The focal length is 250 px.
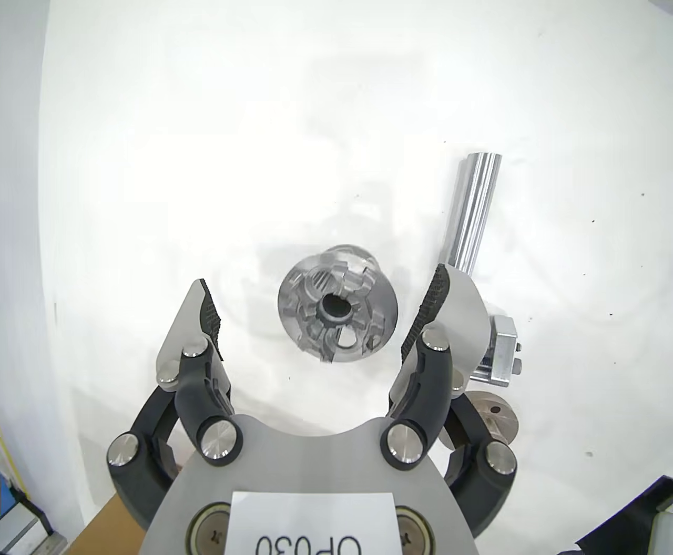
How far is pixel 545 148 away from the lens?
0.120 metres

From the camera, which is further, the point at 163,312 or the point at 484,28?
the point at 163,312

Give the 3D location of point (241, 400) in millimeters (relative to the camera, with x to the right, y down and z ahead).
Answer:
(-73, 119, 222)

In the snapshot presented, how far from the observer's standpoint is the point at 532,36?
4.17 inches

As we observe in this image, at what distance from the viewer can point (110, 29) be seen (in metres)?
0.151

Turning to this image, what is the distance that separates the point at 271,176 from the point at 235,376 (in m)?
0.167

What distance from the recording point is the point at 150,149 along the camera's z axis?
0.171m

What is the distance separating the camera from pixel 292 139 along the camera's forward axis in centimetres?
14.8

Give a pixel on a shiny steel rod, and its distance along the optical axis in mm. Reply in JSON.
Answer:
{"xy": [473, 209], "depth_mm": 125}

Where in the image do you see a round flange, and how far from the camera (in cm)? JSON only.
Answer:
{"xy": [490, 414], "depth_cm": 16.2}

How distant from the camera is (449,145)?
0.429 ft

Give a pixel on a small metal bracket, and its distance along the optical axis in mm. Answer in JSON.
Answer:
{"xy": [501, 350], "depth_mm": 134}

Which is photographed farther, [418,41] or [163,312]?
[163,312]

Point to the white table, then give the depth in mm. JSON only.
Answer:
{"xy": [210, 131], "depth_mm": 158}

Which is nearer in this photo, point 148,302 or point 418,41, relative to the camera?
point 418,41

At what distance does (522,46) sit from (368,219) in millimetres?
116

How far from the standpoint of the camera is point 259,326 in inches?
7.66

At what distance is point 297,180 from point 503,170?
117 millimetres

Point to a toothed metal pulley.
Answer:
(337, 315)

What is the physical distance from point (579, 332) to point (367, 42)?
0.212 m

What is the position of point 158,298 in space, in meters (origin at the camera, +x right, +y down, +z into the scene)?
(-0.137, 0.025, 0.208)

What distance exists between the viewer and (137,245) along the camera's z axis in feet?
0.647
